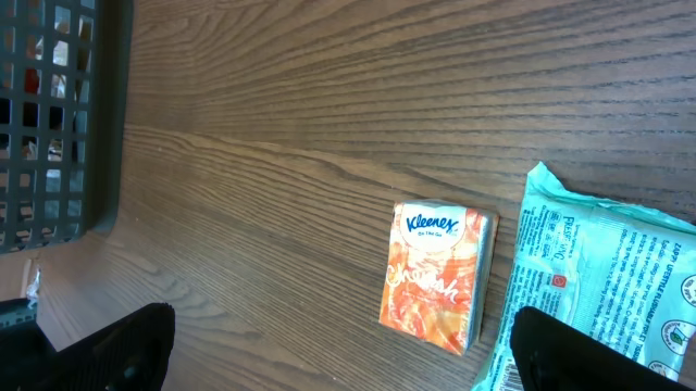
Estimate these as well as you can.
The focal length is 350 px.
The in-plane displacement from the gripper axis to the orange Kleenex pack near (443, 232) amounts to 5 centimeters to the right and 2 centimeters down.
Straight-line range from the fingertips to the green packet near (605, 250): 11 centimeters.
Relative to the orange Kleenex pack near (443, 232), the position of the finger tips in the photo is lower.
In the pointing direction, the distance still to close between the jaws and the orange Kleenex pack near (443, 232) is 8 centimeters.
